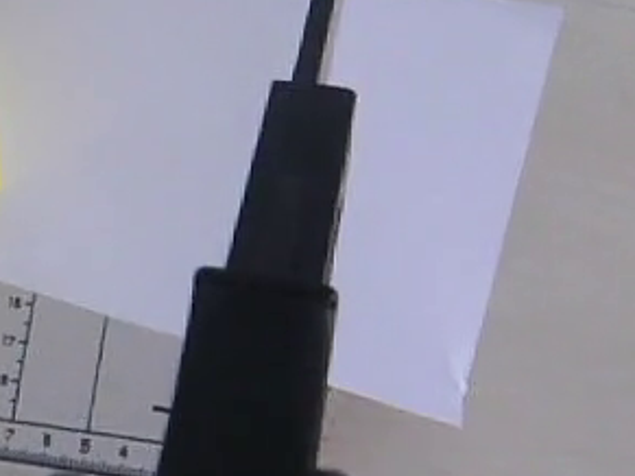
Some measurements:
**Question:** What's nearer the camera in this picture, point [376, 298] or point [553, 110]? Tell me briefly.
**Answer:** Going with point [376, 298].

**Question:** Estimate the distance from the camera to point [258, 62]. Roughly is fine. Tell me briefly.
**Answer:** Roughly 27 cm.

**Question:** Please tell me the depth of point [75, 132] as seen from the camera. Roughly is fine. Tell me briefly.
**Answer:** Somewhere near 27 cm.

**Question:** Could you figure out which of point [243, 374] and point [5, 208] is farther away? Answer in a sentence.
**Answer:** Point [5, 208] is the farther one.

